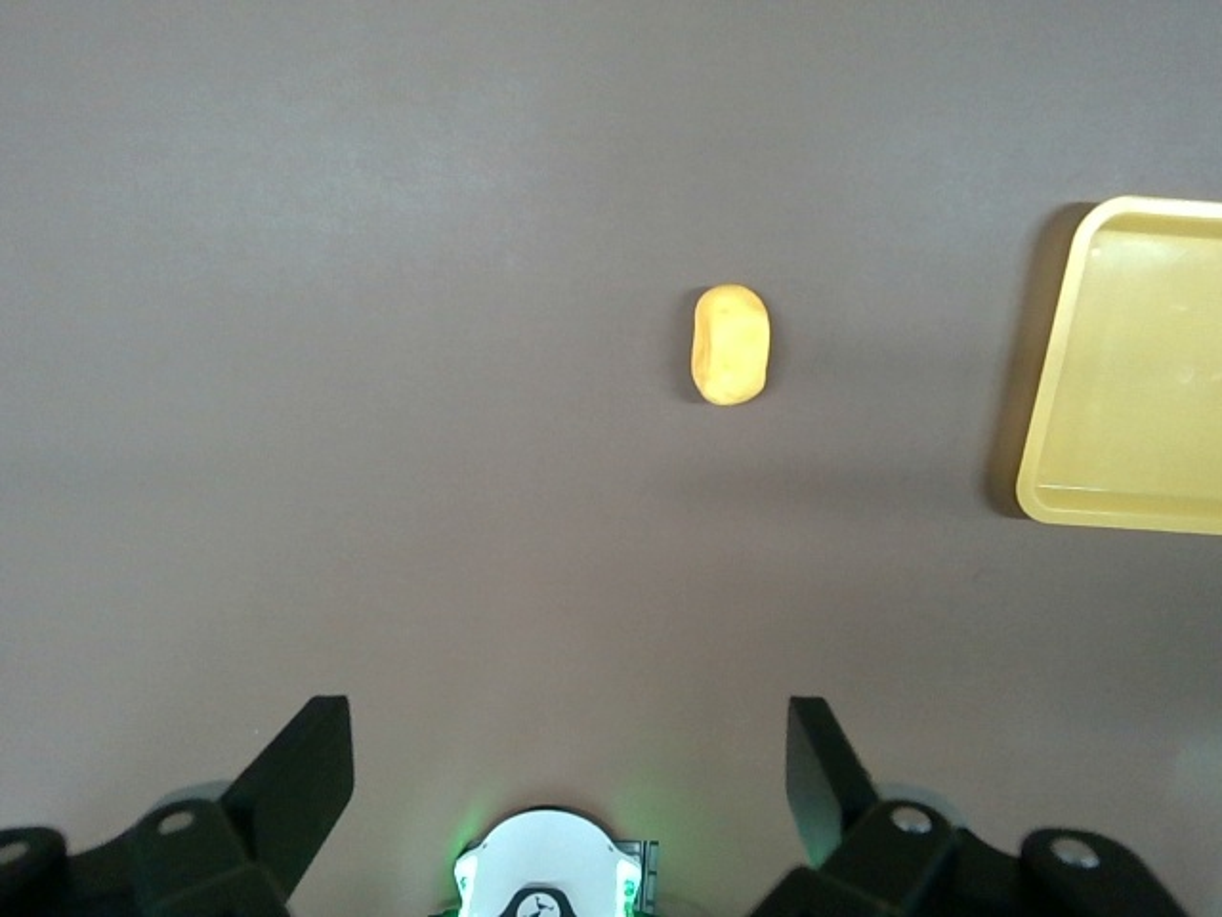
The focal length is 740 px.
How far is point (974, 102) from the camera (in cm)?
55.2
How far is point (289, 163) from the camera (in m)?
0.570
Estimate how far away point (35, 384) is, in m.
0.619
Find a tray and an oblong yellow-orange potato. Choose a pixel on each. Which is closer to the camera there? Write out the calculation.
Tray: pixel (1121, 453), depth ~ 62.7 cm
Oblong yellow-orange potato: pixel (732, 335), depth ~ 55.5 cm
Compare the depths: 55.5 < 62.7
Closer: oblong yellow-orange potato
